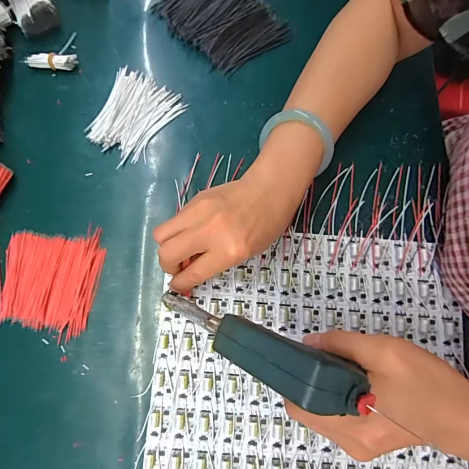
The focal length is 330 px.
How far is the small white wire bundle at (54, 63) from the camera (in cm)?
35.3
